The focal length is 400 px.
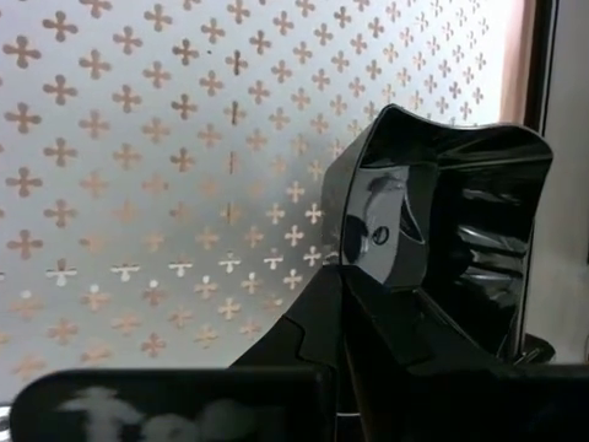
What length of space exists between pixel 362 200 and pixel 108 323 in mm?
90

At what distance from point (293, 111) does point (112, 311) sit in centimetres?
8.6

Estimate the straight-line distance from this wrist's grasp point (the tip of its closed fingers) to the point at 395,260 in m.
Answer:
0.047

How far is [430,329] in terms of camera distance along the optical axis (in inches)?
2.83

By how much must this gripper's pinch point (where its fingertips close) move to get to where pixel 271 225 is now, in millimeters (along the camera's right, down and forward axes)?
(-23, -16, 32)

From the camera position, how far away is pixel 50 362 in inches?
4.38

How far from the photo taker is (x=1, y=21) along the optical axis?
0.099 metres

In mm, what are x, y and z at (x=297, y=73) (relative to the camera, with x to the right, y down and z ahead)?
(1, -51, 139)

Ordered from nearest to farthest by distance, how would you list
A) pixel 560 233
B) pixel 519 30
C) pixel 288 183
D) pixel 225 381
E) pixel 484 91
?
pixel 225 381 → pixel 288 183 → pixel 484 91 → pixel 519 30 → pixel 560 233

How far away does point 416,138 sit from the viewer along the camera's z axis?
0.426 ft

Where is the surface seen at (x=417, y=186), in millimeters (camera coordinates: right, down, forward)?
(46, -13, 148)

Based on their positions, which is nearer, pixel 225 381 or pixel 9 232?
pixel 225 381

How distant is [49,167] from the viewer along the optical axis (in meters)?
0.107

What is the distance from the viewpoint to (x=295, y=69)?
0.455 ft

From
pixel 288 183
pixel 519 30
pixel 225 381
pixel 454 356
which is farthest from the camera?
pixel 519 30

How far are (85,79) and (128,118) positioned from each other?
0.046ft

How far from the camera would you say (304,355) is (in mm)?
62

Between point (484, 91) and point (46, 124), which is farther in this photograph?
point (484, 91)

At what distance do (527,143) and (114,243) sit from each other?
132mm

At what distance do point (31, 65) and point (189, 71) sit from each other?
4.0cm

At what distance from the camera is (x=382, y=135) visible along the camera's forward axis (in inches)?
4.98

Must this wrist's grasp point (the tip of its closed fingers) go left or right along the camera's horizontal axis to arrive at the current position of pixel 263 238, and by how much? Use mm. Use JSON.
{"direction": "left", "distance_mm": 26}

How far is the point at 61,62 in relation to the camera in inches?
4.16

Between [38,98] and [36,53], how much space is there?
0.037ft

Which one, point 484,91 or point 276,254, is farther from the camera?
point 484,91

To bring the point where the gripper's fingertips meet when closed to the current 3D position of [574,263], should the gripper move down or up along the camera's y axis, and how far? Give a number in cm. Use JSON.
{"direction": "down", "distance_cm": 21.5}

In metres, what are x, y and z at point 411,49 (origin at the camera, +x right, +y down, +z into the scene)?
(0.049, -0.071, 0.164)
